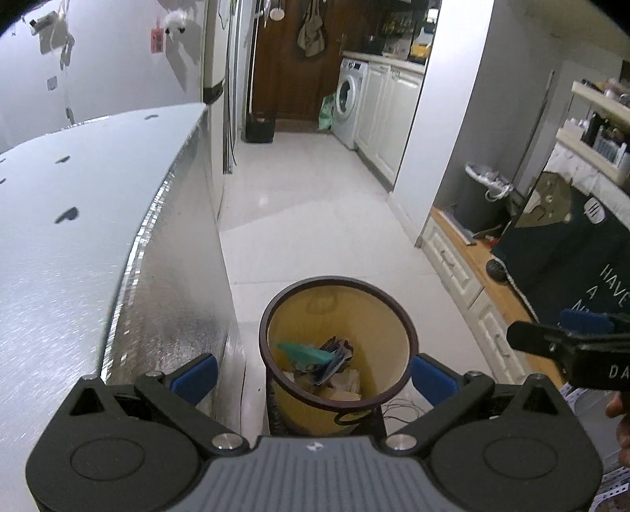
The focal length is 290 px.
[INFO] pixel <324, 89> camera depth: 2.60m
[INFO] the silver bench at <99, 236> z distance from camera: 0.17m
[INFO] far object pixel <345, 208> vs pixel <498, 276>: pixel <345, 208>
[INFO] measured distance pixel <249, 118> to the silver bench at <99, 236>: 2.50m
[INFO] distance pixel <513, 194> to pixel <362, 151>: 1.42m
